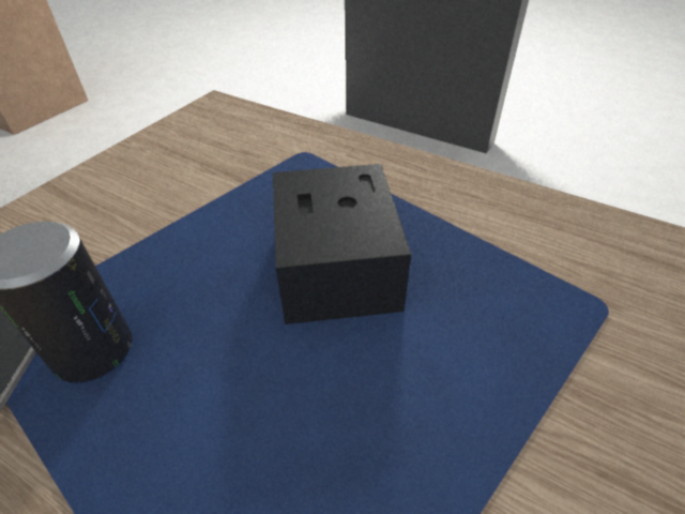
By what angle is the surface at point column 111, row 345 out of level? 90 deg
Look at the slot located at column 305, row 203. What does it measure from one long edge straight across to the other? 1.3 cm
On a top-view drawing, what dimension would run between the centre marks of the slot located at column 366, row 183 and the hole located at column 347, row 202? 3.4 cm
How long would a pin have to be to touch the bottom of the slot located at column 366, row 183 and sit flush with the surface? 0.4 cm
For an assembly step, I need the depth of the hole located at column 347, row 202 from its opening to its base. 0.4 cm
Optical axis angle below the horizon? 44 deg
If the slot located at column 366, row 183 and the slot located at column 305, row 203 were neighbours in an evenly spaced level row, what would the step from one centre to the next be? 6.5 cm
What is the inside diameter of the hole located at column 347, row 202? 1.8 cm
